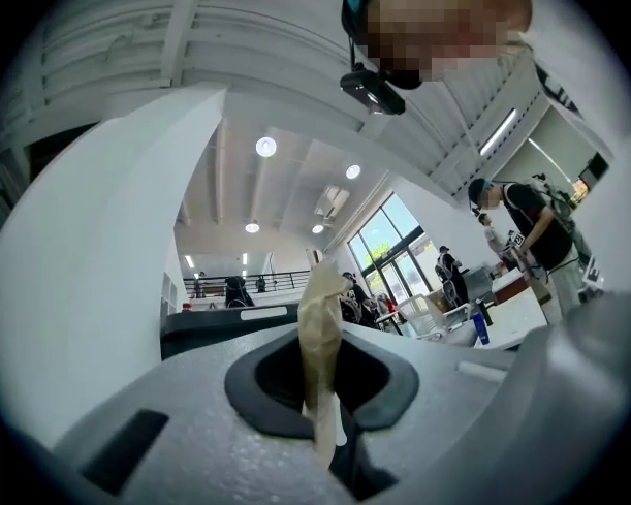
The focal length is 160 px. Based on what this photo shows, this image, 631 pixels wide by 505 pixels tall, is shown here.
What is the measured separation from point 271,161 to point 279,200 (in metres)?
1.54

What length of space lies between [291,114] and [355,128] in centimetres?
82.7

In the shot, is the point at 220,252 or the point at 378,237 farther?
the point at 378,237

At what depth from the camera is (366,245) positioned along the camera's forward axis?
6305mm

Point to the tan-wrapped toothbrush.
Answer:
[320, 325]

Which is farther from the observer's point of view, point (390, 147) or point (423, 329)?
point (390, 147)

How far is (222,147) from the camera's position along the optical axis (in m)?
3.38

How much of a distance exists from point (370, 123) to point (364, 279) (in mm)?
5744

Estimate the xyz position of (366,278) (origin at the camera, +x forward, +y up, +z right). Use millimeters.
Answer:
(6280, -1084, 2100)

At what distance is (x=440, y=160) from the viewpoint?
2.13m

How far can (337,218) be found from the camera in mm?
6639

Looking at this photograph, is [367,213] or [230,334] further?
[367,213]

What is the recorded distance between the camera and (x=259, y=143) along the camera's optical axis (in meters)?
3.06

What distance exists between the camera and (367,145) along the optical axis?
56.65 inches

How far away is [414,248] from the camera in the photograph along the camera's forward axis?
15.635ft

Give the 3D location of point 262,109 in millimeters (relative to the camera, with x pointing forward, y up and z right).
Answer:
(897, 1088, -407)

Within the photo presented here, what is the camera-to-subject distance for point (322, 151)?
4.24 metres

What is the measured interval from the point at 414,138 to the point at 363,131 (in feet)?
3.04
